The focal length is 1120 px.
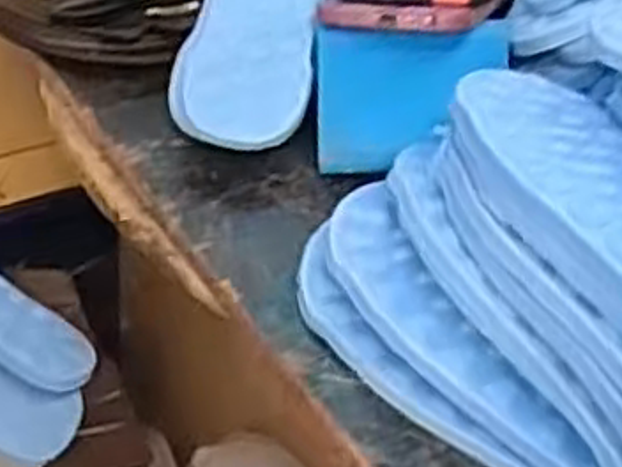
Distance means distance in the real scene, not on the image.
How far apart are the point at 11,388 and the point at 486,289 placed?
0.841ft

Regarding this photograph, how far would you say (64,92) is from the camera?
2.030 feet

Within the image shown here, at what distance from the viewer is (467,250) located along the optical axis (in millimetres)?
446

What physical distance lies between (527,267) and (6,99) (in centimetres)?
42.7

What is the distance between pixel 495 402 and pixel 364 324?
0.064 m

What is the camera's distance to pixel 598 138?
46.5 centimetres

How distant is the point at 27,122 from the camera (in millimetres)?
740

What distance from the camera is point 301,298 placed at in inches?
19.22

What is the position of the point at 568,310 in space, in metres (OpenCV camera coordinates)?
(0.091, 0.027, 0.402)

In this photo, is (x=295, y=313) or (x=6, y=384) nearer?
(x=295, y=313)

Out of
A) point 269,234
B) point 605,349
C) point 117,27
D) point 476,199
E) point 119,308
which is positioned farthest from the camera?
point 119,308

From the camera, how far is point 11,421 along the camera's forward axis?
55.4 cm

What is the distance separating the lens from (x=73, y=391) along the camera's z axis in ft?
1.891

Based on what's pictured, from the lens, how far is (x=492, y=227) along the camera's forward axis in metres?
0.436

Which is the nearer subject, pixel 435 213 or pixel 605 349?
pixel 605 349

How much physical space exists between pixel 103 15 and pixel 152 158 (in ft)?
0.328

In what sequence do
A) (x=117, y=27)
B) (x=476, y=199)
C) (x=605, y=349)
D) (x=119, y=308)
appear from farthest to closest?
(x=119, y=308)
(x=117, y=27)
(x=476, y=199)
(x=605, y=349)

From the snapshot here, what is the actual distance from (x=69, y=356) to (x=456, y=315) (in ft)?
0.729

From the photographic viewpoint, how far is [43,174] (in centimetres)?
76.5

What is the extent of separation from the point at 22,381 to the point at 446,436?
23.3cm

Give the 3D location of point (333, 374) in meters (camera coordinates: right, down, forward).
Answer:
(0.009, 0.058, 0.463)

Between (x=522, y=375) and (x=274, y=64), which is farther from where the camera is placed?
(x=274, y=64)

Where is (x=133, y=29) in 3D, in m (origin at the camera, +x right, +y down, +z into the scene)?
(-0.099, -0.113, 0.618)
